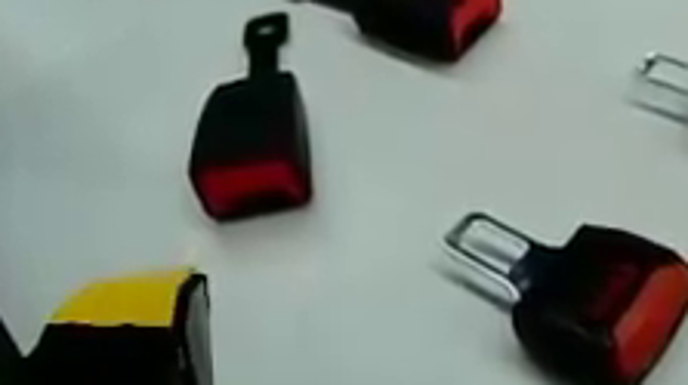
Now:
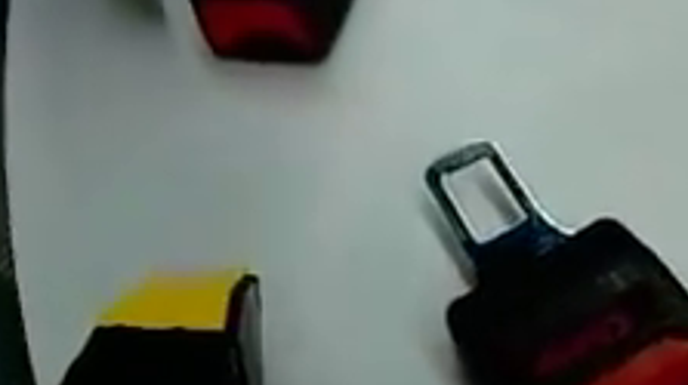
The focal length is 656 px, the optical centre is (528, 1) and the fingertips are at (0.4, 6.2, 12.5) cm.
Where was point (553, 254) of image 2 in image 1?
[560, 257]
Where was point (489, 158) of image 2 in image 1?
[481, 218]
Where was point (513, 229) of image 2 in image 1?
[526, 253]
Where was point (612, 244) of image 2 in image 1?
[597, 237]
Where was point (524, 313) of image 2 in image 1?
[561, 295]
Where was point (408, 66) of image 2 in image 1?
[378, 189]
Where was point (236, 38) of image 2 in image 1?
[231, 201]
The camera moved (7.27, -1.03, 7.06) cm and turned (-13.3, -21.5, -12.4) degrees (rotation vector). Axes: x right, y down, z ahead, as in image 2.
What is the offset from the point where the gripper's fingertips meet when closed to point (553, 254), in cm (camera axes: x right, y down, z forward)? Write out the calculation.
Match in image 1: (560, 257)
Lens distortion: significant, but it mostly cancels in the depth
With the camera's turn undone = (560, 257) rotated by (13.3, 21.5, 12.4) degrees = (770, 133)
Disparity in x = 770 - 553 = 217 px
Pixels from centre = 770 - 528 = 242 px
Depth = (focal length * move right - pixels from centre * move ahead) / disparity = (656 * 7.27 - 242 * 7.06) / 217 = (4769.12 - 1708.52) / 217 = 3060.6 / 217 = 14.1 cm
Right of the camera: about 0.6 cm
Down from the camera: about 5.8 cm
Offset = (right, down, depth) - fingertips = (0.6, 5.8, 14.1) - (0.4, 6.2, 12.5) = (0.2, -0.4, 1.6) cm
Between the fingers? no
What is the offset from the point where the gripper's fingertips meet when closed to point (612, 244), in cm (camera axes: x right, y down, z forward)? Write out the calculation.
Match in image 1: (597, 237)
Lens distortion: significant, but it mostly cancels in the depth
With the camera's turn undone = (597, 237) rotated by (13.3, 21.5, 12.4) degrees = (815, 127)
Disparity in x = 815 - 612 = 203 px
Pixels from centre = 815 - 528 = 287 px
Depth = (focal length * move right - pixels from centre * move ahead) / disparity = (656 * 7.27 - 287 * 7.06) / 203 = (4769.12 - 2026.22) / 203 = 2742.9 / 203 = 13.5 cm
Right of the camera: about 1.8 cm
Down from the camera: about 5.3 cm
Offset = (right, down, depth) - fingertips = (1.8, 5.3, 13.5) - (0.4, 6.2, 12.5) = (1.4, -0.9, 1.0) cm
Between the fingers? maybe
